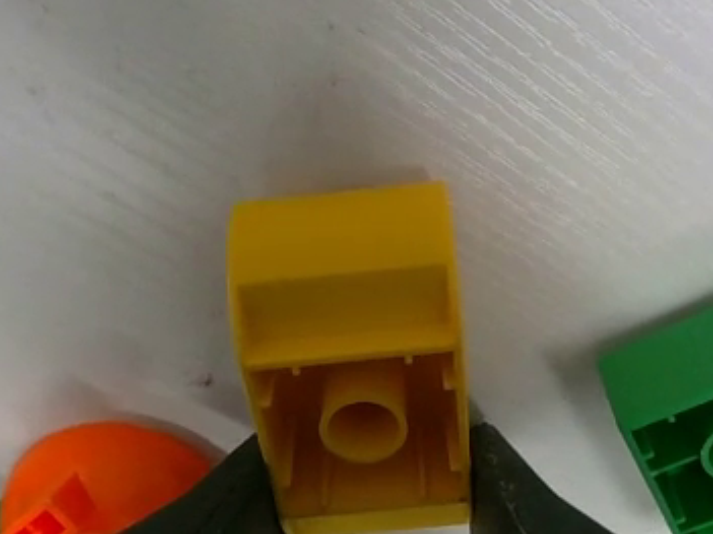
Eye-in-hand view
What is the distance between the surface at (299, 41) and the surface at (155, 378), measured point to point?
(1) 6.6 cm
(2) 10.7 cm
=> 1
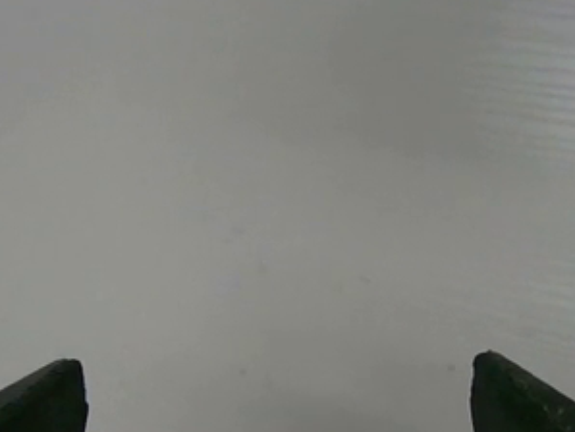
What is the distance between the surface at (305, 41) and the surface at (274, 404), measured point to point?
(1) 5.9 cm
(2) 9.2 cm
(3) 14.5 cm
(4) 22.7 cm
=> 3
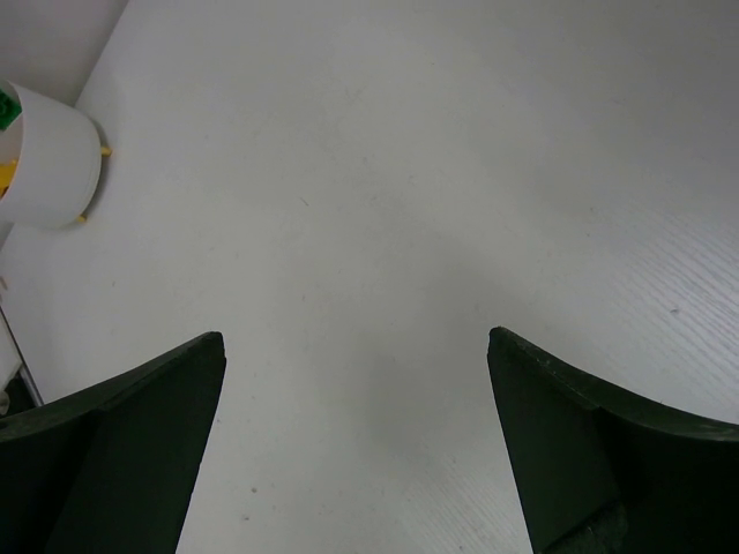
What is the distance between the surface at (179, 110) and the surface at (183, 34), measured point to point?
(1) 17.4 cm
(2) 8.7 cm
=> 2
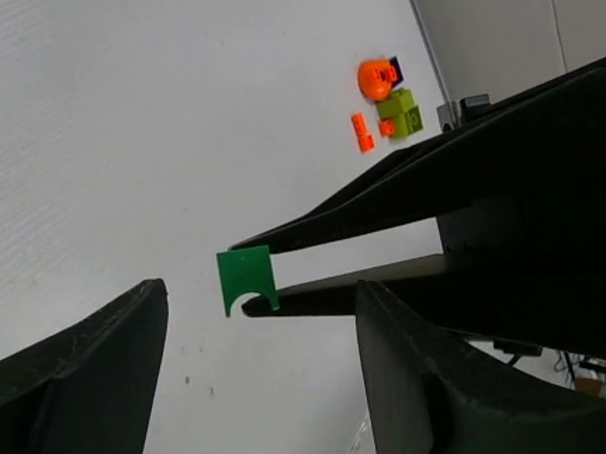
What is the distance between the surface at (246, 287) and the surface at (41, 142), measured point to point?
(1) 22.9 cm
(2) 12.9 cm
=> 1
